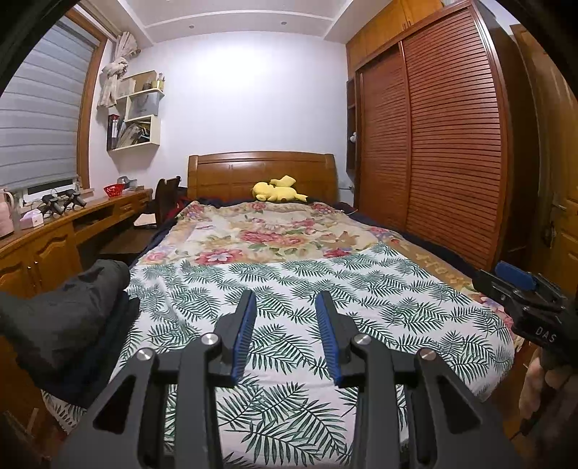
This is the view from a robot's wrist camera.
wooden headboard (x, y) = 261,173
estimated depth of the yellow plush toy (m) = 1.92
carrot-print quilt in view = No.
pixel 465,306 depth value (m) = 0.48
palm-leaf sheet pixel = 397,310
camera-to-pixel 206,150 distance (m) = 1.97
